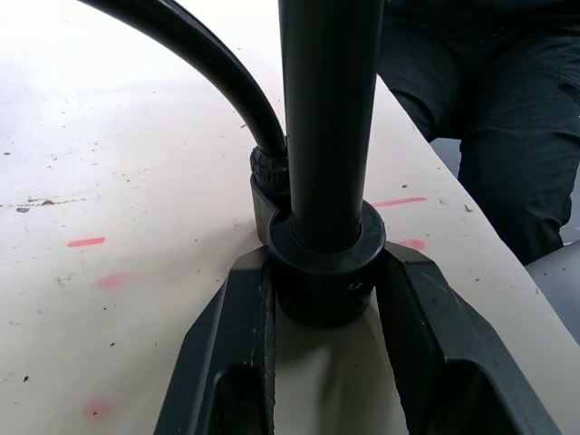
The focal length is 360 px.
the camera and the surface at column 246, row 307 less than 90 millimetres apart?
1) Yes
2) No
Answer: 1
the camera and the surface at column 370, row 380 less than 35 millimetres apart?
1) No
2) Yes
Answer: 1
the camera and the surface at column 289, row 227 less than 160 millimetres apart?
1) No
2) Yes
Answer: 2
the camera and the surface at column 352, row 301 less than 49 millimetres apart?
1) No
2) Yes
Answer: 1
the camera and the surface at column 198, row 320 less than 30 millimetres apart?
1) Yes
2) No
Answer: 2
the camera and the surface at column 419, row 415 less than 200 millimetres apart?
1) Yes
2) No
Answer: 1
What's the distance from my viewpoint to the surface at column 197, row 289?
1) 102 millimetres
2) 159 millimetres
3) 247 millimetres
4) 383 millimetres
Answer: 1
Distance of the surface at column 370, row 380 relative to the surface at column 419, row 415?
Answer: 21 millimetres
